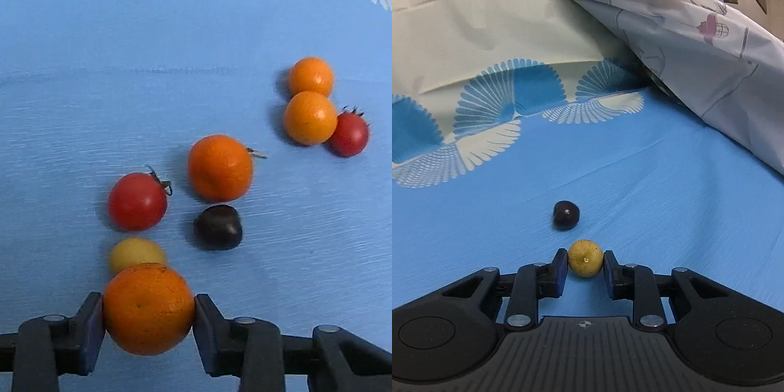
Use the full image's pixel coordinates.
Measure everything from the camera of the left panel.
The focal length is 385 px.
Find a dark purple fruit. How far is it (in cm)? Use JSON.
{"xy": [218, 227], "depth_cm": 20.0}
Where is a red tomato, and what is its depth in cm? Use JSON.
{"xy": [137, 202], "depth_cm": 19.3}
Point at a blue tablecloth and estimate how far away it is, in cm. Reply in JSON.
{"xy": [7, 123], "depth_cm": 23.3}
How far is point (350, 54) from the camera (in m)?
0.30
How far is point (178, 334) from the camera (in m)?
0.13
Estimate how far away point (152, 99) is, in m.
0.25
